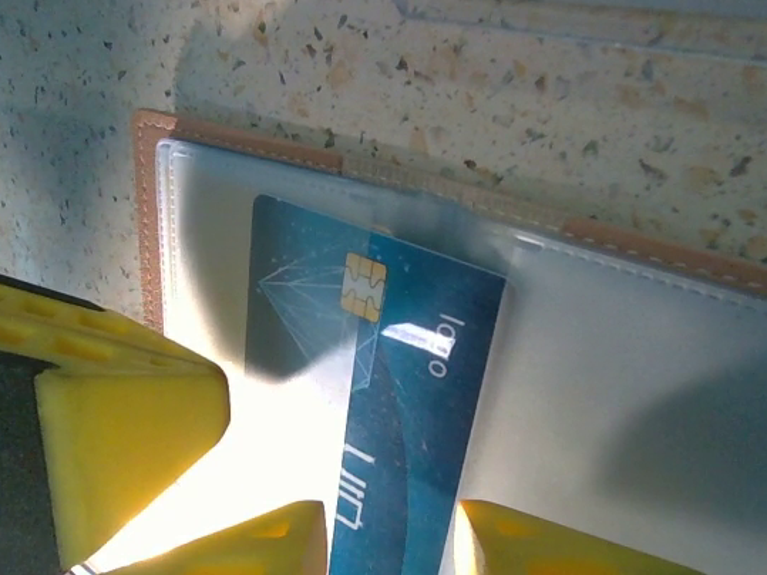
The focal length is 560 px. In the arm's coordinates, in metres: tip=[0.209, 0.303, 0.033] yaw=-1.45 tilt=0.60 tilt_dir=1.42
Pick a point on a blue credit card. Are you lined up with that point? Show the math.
Blue credit card: at (333, 281)
Where the gripper would land if it went straight down: (447, 471)
Offset right in the picture ~ -0.027 m
Offset up in the picture ~ 0.035 m
Picture right, in the arm's axes = (cos(yaw), sin(yaw)) = (cos(-1.45), sin(-1.45)) = (0.121, -0.993)
Picture up, in the arm's axes = (-sin(yaw), cos(yaw)) = (0.993, 0.121)
Move = offset right * picture right + offset up * picture up = -0.027 * (0.121, -0.993) + 0.035 * (0.993, 0.121) = (0.031, 0.031) m
New position = tip + move = (0.209, 0.303) + (0.031, 0.031) = (0.240, 0.334) m
Length of the move = sqrt(0.031**2 + 0.031**2) = 0.044 m
Lined up (within 0.02 m)? 0.044 >= 0.02, so no
